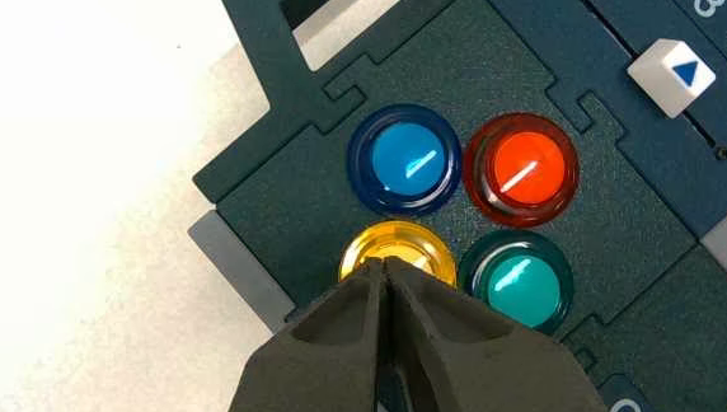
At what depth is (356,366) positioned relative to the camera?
8.3 cm

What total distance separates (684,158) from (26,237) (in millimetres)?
253

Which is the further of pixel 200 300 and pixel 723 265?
pixel 200 300

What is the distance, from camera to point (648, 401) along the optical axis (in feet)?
0.524

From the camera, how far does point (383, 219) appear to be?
0.515 ft

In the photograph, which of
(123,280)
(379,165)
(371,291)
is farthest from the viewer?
(123,280)

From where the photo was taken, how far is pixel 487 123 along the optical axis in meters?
0.158

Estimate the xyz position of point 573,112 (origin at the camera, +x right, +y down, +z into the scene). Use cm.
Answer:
(6.1, -2.7, 16.0)

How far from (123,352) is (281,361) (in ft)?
0.605

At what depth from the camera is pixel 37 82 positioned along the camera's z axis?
0.236 m

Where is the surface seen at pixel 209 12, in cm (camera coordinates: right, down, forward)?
(-6.9, -8.7, 24.0)

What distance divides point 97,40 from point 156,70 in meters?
0.030

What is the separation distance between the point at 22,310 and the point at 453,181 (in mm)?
198

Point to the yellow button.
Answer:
[399,248]

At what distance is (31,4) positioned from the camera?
0.236 meters

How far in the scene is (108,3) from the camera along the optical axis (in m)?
0.238

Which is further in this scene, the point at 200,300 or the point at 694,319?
the point at 200,300

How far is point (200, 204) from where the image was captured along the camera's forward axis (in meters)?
0.239
